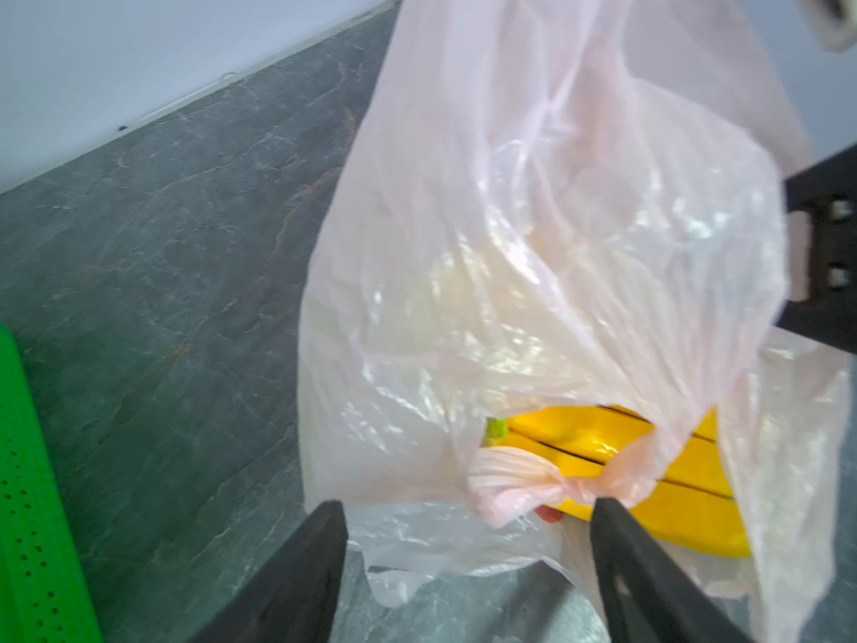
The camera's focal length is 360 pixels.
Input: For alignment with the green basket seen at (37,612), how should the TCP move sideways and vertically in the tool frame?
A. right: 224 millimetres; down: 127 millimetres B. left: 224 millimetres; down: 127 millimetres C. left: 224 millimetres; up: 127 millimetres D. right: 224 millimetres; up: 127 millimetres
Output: B
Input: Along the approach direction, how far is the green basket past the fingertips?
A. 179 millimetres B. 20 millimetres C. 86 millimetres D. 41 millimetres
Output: D
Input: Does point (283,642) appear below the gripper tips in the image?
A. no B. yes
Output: B
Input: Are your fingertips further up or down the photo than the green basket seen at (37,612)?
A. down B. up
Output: B
